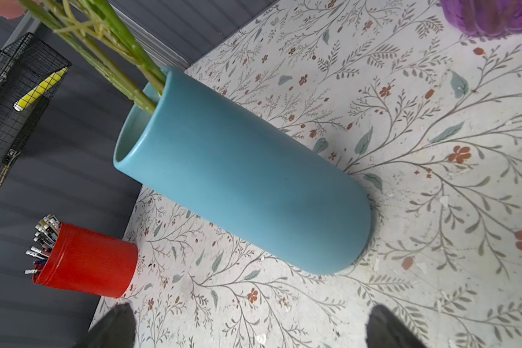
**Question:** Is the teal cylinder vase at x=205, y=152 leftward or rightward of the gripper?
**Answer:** left

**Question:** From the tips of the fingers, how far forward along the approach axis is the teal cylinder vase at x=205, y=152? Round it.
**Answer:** approx. 10cm

